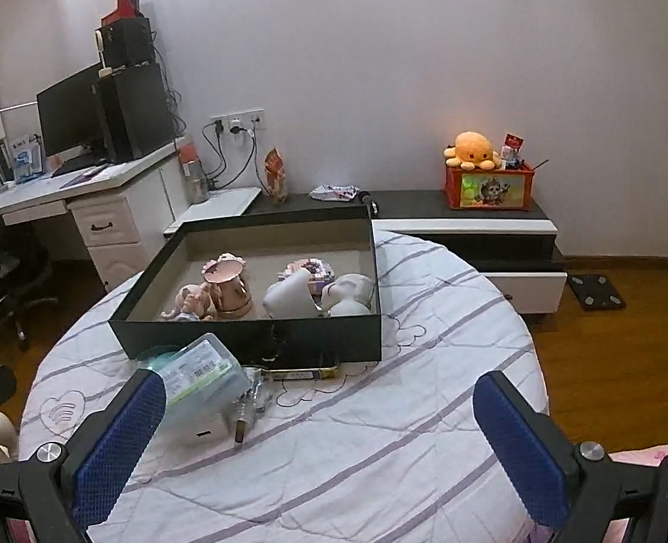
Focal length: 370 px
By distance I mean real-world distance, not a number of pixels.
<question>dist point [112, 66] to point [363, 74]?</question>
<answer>0.99 m.</answer>
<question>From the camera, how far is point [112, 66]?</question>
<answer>1.07 m.</answer>
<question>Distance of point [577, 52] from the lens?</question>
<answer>1.08 m.</answer>
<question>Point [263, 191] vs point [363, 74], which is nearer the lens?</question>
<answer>Point [363, 74].</answer>
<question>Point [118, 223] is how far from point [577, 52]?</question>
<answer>1.95 m.</answer>
